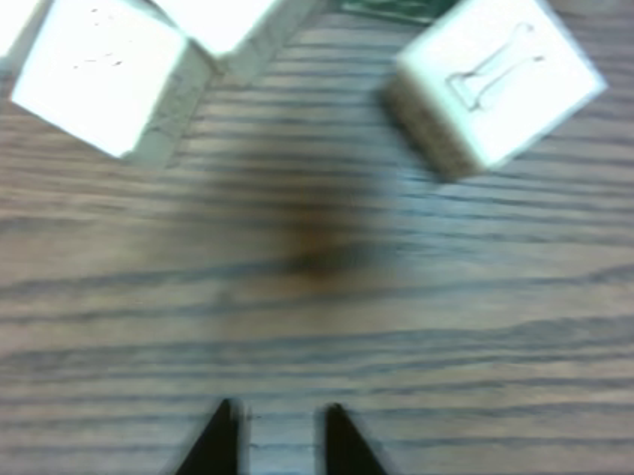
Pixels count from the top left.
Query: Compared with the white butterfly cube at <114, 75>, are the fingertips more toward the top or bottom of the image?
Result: Bottom
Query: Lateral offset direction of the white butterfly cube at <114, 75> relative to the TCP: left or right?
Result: Left
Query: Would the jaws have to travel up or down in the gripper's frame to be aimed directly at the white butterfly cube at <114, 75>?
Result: Up
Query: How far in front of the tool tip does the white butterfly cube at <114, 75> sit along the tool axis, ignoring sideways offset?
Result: 1.5 in
